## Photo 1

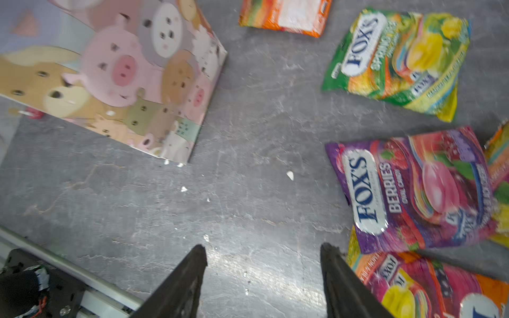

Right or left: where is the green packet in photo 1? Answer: right
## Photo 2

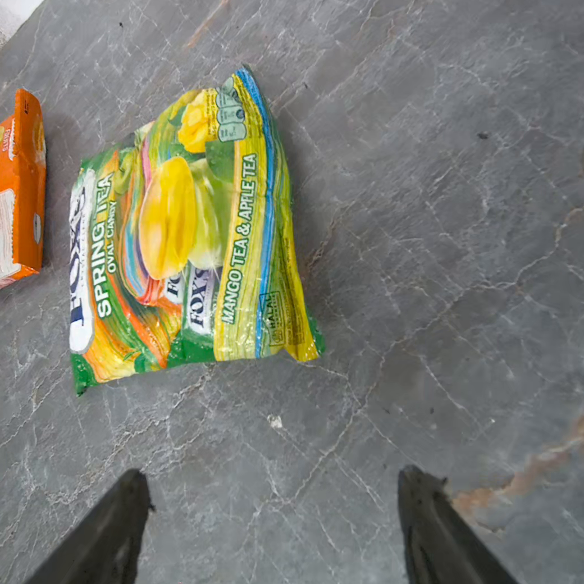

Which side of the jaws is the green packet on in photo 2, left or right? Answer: left
